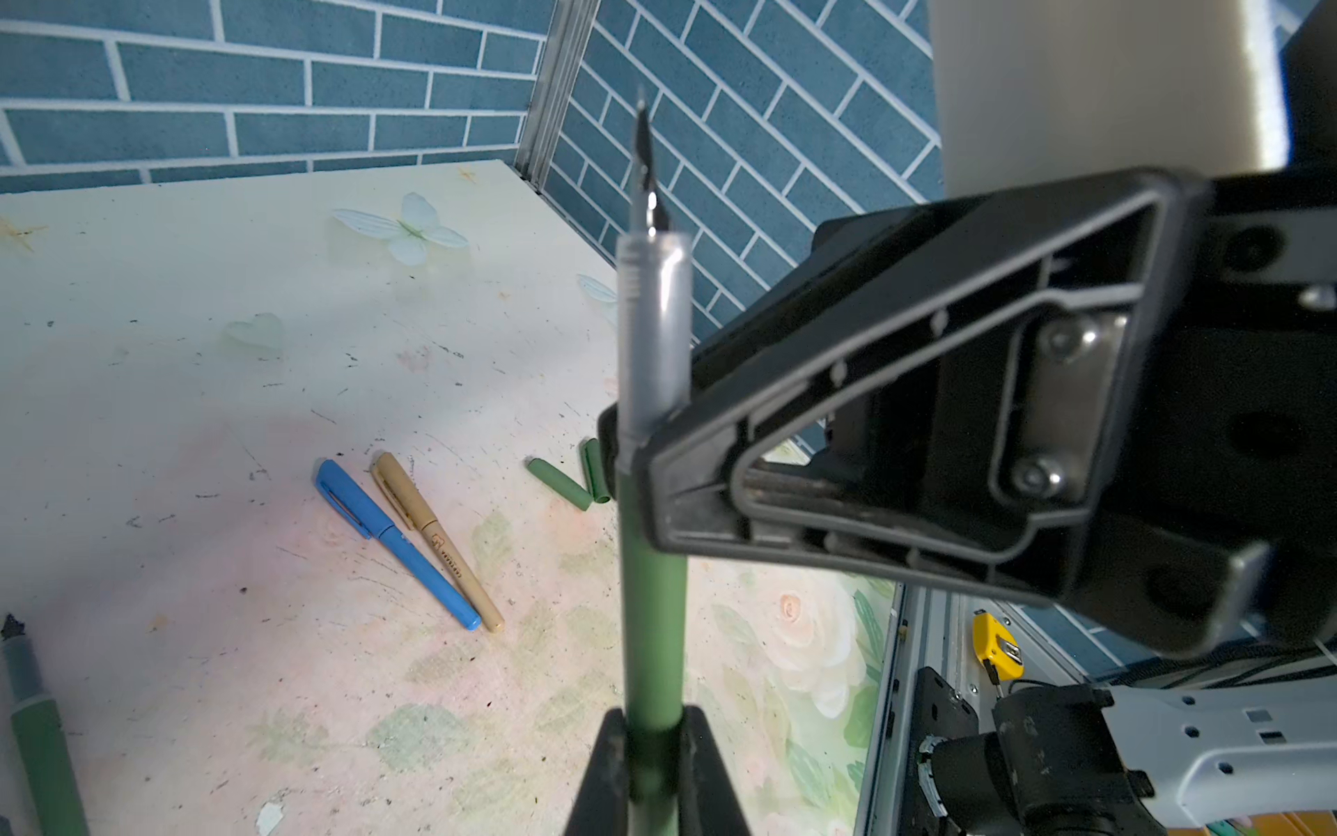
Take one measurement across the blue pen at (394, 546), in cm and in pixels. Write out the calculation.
Actual size ≈ 13.5 cm
Edge pixels: (318, 468), (475, 629)
Size in the image = √((475 − 318)² + (629 − 468)²) = 225 px
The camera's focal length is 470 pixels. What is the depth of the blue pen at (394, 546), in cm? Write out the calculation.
Depth = focal length × actual size ÷ size in the image = 470 × 13.5 ÷ 225 = 28.2 cm
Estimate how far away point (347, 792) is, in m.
0.228
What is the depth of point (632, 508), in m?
0.076
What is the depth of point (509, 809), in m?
0.255
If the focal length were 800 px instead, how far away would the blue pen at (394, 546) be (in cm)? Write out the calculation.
Depth = focal length × actual size ÷ size in the image = 800 × 13.5 ÷ 225 = 48.0 cm
